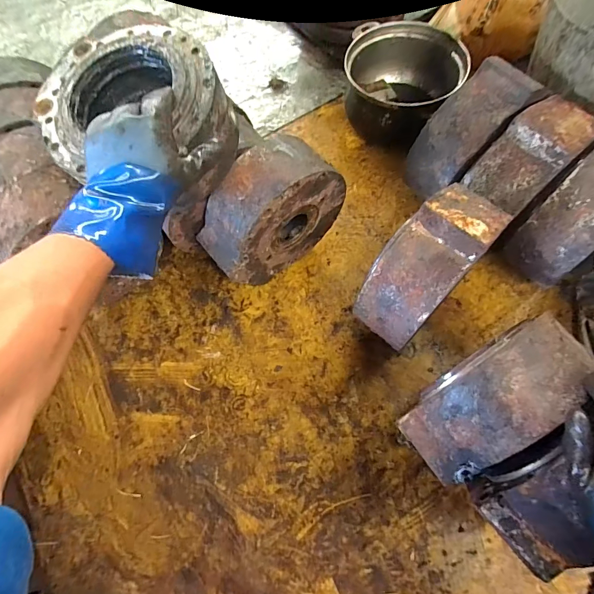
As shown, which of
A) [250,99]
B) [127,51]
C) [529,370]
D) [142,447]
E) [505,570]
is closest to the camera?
[529,370]

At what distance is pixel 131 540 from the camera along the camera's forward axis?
53.3 cm

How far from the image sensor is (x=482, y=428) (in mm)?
397

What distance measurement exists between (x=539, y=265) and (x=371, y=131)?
0.407m

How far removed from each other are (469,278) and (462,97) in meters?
0.296

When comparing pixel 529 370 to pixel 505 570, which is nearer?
pixel 529 370

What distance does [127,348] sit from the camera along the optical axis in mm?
652

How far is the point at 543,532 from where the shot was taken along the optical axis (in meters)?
0.389

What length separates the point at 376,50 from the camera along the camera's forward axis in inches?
29.22

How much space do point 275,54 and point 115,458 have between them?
0.928 m

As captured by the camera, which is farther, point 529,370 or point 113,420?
point 113,420

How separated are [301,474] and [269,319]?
0.837 feet

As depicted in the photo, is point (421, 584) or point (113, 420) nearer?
point (421, 584)

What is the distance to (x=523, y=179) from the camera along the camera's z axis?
0.504 metres

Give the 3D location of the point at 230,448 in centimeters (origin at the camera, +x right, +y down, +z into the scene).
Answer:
(-10.3, 23.5, 57.8)

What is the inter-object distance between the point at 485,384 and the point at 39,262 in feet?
1.411

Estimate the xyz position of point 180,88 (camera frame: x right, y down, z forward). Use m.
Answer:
(-0.129, -0.231, 0.411)

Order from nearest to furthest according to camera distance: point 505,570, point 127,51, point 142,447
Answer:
point 127,51
point 505,570
point 142,447

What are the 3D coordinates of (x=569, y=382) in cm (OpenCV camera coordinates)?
(28.1, 8.8, 38.4)

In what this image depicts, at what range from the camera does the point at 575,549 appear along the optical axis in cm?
37.0

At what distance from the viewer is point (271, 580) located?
506 mm

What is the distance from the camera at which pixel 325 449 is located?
57.2cm

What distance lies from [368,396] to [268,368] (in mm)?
170
